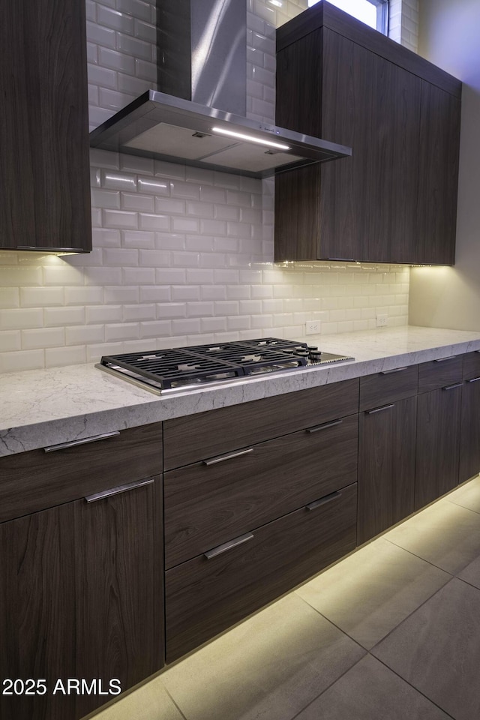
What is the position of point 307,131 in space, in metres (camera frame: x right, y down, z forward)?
(0.33, -1.13, 2.36)

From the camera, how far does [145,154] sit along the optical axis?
2.03 m

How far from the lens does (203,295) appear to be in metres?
2.32

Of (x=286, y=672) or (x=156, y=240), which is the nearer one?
(x=286, y=672)

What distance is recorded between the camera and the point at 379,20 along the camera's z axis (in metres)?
3.33

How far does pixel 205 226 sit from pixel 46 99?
966 millimetres

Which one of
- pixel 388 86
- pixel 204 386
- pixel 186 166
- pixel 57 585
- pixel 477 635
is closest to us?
pixel 57 585

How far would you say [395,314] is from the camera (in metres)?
3.40

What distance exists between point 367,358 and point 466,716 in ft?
4.26

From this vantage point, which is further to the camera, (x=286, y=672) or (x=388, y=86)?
(x=388, y=86)

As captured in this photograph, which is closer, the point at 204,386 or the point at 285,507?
the point at 204,386

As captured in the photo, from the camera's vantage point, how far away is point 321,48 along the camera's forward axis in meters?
2.25

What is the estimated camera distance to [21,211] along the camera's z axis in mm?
1427

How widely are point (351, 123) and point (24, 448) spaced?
2.18 m

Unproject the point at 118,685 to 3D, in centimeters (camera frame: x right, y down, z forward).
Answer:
(-37, 98, 143)

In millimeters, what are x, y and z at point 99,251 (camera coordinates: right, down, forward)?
(-580, -447, 1964)

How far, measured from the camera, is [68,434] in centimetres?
124

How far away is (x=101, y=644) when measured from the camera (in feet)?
4.55

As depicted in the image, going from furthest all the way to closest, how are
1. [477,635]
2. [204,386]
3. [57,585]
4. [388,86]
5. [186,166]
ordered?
[388,86] > [186,166] > [477,635] > [204,386] > [57,585]

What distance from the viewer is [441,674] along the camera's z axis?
1655 millimetres

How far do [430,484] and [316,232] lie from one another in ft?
4.93

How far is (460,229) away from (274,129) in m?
1.95

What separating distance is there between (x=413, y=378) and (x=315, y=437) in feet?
2.51
